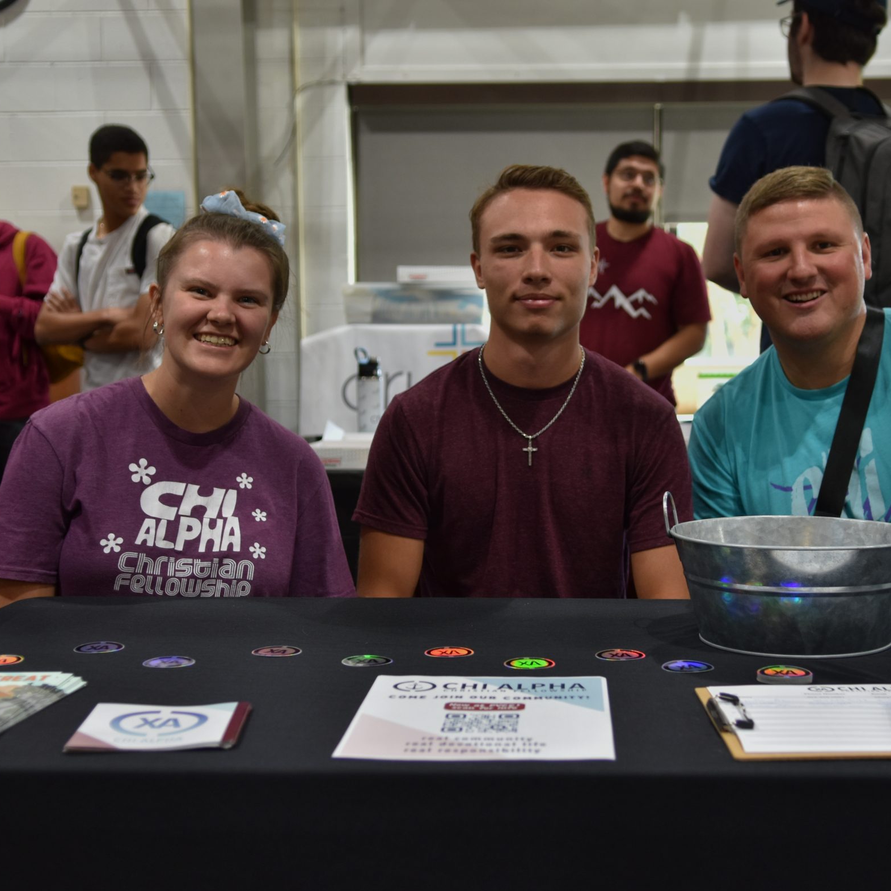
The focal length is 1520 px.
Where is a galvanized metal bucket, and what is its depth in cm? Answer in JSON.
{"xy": [796, 581], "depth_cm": 143.7}
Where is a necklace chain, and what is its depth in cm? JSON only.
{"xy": [512, 421], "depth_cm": 207.8}
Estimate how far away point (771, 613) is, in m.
1.456
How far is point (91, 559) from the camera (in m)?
1.862
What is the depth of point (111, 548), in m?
1.866
